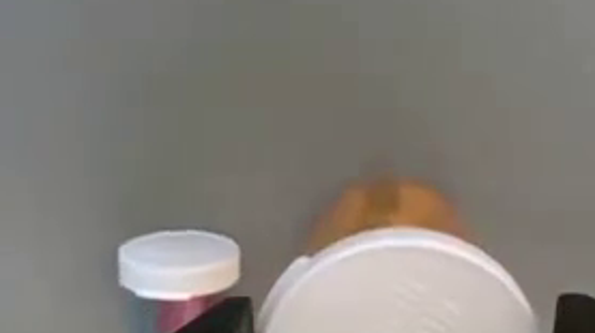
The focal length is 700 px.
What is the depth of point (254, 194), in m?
0.163
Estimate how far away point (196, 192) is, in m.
0.164
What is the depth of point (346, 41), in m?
0.155
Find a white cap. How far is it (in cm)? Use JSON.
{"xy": [179, 263], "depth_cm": 15.3}
